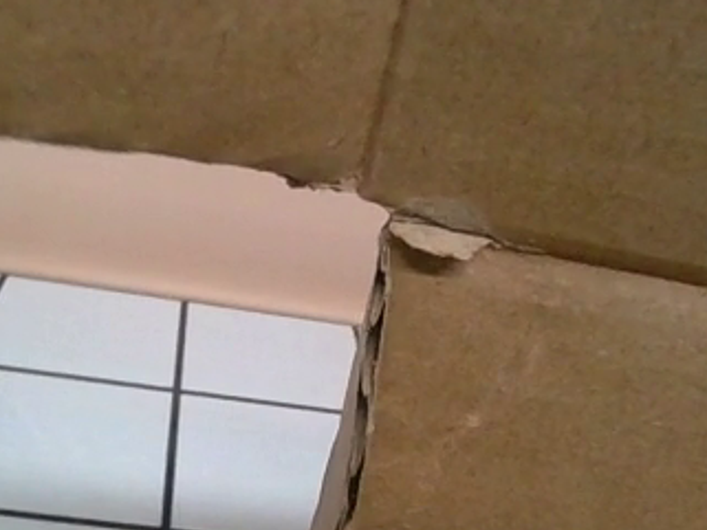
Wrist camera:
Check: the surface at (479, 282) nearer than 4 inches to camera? yes
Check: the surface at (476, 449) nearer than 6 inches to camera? yes
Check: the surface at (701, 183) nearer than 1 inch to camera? no
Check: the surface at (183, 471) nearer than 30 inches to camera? yes
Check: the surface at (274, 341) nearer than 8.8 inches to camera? no
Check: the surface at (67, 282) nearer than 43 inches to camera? yes
